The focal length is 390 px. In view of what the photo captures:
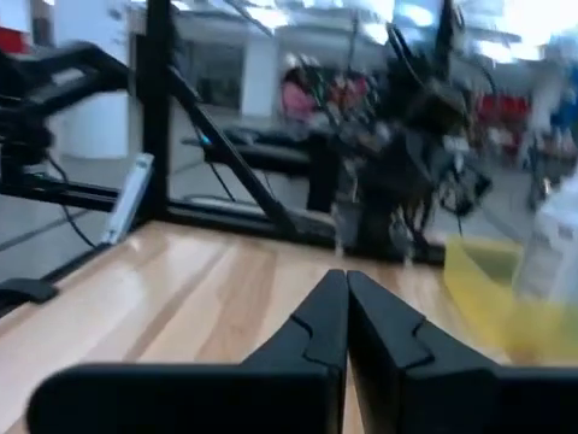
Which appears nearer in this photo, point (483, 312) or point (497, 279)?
point (483, 312)

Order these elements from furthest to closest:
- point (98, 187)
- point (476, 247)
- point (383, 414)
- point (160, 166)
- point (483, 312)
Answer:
1. point (98, 187)
2. point (160, 166)
3. point (476, 247)
4. point (483, 312)
5. point (383, 414)

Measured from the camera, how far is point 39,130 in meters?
0.66

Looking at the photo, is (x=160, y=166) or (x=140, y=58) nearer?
(x=140, y=58)

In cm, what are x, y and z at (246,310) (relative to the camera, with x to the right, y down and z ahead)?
(-4.7, 10.3, 43.4)

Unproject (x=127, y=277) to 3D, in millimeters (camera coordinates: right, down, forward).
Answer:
(-190, 72, 469)

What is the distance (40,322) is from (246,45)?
4.20 metres

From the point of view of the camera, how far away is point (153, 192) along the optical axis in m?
0.64

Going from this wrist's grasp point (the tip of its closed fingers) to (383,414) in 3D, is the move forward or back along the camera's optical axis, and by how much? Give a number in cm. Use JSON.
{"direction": "back", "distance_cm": 3.9}

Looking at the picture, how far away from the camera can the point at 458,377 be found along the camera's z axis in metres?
0.04

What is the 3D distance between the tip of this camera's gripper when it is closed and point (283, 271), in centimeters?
43.0

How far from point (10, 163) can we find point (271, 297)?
510 mm

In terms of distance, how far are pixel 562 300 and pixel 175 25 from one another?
2.007 feet

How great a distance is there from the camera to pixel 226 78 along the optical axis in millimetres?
4306

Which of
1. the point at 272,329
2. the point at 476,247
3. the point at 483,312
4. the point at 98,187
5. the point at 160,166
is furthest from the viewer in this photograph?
the point at 98,187

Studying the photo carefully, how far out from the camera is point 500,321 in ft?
1.34

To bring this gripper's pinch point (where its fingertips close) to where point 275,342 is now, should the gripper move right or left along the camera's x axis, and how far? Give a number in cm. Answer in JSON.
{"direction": "left", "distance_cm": 1.9}

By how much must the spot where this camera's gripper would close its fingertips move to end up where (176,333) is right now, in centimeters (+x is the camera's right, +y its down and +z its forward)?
(-12.4, 9.2, 27.2)

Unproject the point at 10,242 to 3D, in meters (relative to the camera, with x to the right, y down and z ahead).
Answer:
(-1.480, 0.138, 2.146)

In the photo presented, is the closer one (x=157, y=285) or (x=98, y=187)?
(x=157, y=285)

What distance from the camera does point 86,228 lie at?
1.907 feet

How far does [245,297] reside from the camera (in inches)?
18.09

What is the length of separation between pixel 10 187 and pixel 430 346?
0.78 m

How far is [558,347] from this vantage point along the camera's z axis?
1.336 feet

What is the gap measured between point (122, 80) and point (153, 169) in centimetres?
28.9

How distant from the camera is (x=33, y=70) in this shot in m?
0.65

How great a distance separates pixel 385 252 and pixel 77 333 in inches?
16.71
